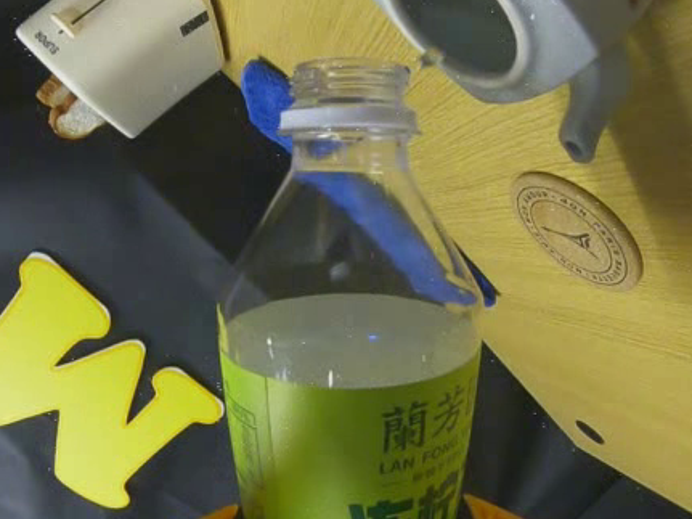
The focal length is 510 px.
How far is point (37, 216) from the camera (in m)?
0.513
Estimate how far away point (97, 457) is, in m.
0.578
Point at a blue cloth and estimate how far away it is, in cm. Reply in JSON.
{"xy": [358, 201], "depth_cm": 9.9}
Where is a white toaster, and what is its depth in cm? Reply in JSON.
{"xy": [124, 40], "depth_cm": 31.6}
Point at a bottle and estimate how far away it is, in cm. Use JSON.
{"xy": [352, 418], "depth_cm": 9.1}
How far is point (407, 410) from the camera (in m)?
0.093
